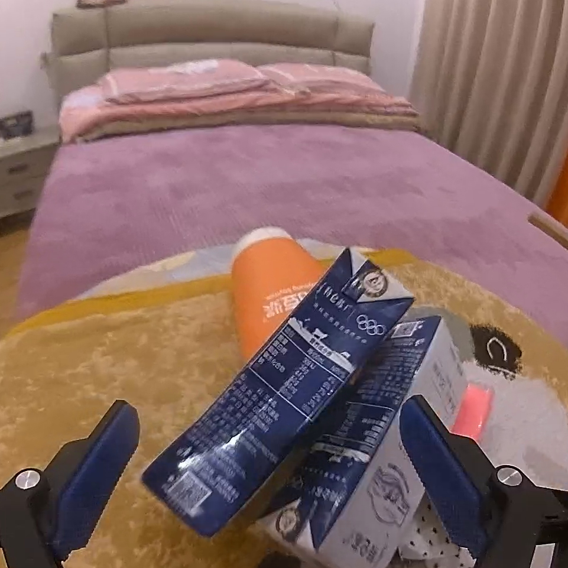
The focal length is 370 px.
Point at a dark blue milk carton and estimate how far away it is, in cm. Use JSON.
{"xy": [206, 476], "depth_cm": 12.5}
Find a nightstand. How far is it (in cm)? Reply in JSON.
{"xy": [12, 169], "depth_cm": 139.1}
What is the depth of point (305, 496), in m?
0.126
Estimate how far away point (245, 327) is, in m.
0.213
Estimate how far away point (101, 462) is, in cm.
8.1
